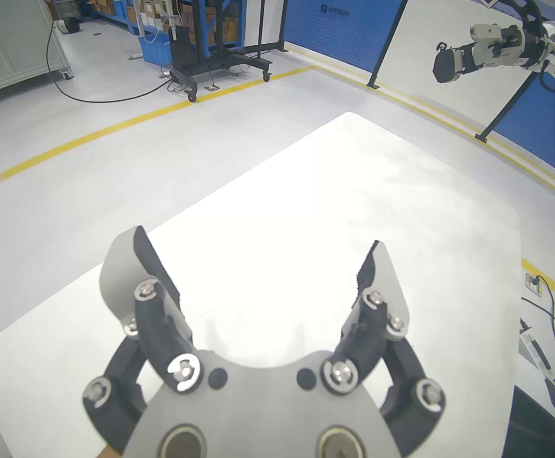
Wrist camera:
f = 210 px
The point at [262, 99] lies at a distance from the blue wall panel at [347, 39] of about 1.67 m.
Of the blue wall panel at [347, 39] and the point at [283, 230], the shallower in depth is the point at [283, 230].
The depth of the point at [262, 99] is 2.02 m.
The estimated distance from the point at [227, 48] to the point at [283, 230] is 2.92 m.
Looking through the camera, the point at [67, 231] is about 0.99 m away.
